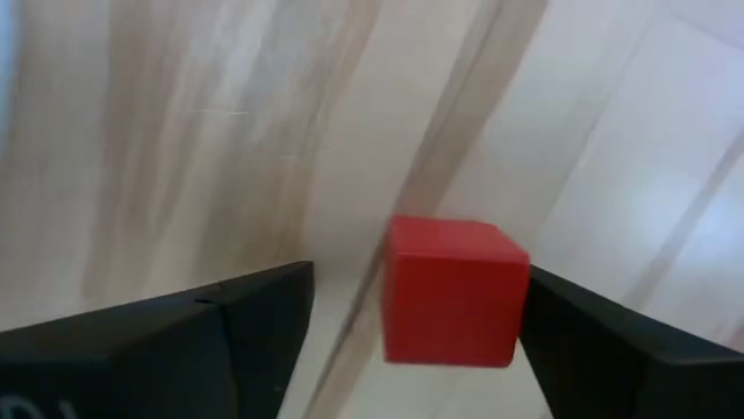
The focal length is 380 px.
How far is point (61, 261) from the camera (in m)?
0.11
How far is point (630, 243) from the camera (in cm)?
12.7
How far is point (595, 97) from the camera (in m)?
0.12
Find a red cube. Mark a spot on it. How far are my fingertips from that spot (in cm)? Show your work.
Where the fingertips would meet: at (410, 279), depth ≈ 11.0 cm
Red cube: at (453, 305), depth ≈ 9.2 cm
Ahead = object depth − fingertip depth = 9.2 − 11.0 = -1.8 cm
Right of the fingertips ≈ 0.9 cm
Down from the fingertips ≈ 0.3 cm
Total distance = √(ahead² + right² + down²) = √((-1.8)² + 0.9² + 0.3²) = 2.0 cm
